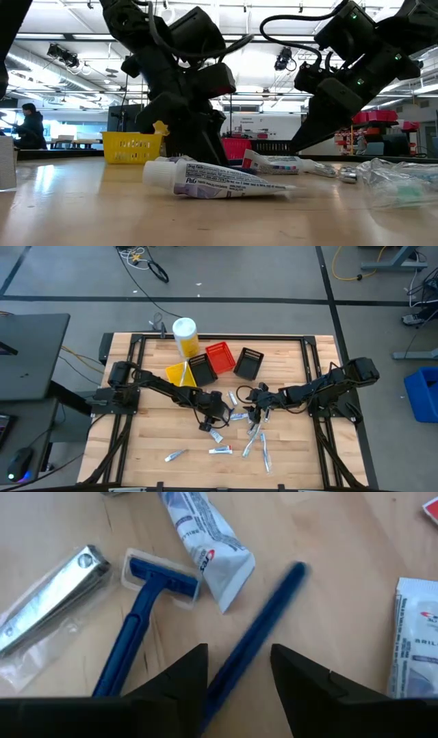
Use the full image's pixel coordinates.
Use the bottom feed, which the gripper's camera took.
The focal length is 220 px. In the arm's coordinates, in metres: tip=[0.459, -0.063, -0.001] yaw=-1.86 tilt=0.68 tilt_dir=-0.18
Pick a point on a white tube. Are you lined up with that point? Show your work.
White tube: pixel (204, 539)
Spot straight below the gripper: (241, 656)
Offset right in the picture ≈ -0.015 m
Offset up in the picture ≈ 0.052 m
Picture right, in the arm's axes = (cos(yaw), sin(yaw)) = (cos(-1.86), sin(-1.86)) = (-0.285, -0.958)
Picture up, in the arm's axes = (-sin(yaw), cos(yaw)) = (0.958, -0.285)
Move = offset right × picture right + offset up × picture up = -0.015 × (-0.285, -0.958) + 0.052 × (0.958, -0.285) = (0.054, 0.000) m
Target = tip + move = (0.459, -0.063) + (0.054, 0.000) = (0.513, -0.063) m
Distance to move = √(0.054² + 0.000²) = 0.054 m
Lined up (within 0.02 m)? 0.054 ≥ 0.02, so no
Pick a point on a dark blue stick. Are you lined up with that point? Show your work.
Dark blue stick: pixel (263, 622)
Spot straight below the gripper: (241, 656)
Offset right in the picture ≈ 0.013 m
Offset up in the picture ≈ 0.017 m
Picture right, in the arm's axes = (cos(yaw), sin(yaw)) = (cos(-1.86), sin(-1.86)) = (-0.285, -0.958)
Picture up, in the arm's axes = (-sin(yaw), cos(yaw)) = (0.958, -0.285)
Move = offset right × picture right + offset up × picture up = 0.013 × (-0.285, -0.958) + 0.017 × (0.958, -0.285) = (0.013, -0.017) m
Target = tip + move = (0.459, -0.063) + (0.013, -0.017) = (0.472, -0.080) m
Distance to move = √(0.013² + (-0.017)²) = 0.021 m
Lined up (within 0.02 m)? 0.021 ≥ 0.02, so no
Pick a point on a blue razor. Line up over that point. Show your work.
Blue razor: pixel (140, 618)
Spot straight below the gripper: (241, 656)
Offset right in the picture ≈ -0.046 m
Offset up in the picture ≈ 0.015 m
Picture right, in the arm's axes = (cos(yaw), sin(yaw)) = (cos(-1.86), sin(-1.86)) = (-0.285, -0.958)
Picture up, in the arm's axes = (-sin(yaw), cos(yaw)) = (0.958, -0.285)
Move = offset right × picture right + offset up × picture up = -0.046 × (-0.285, -0.958) + 0.015 × (0.958, -0.285) = (0.027, 0.040) m
Target = tip + move = (0.459, -0.063) + (0.027, 0.040) = (0.486, -0.023) m
Distance to move = √(0.027² + 0.040²) = 0.048 m
Already lined up (within 0.02 m)? 0.048 ≥ 0.02, so no
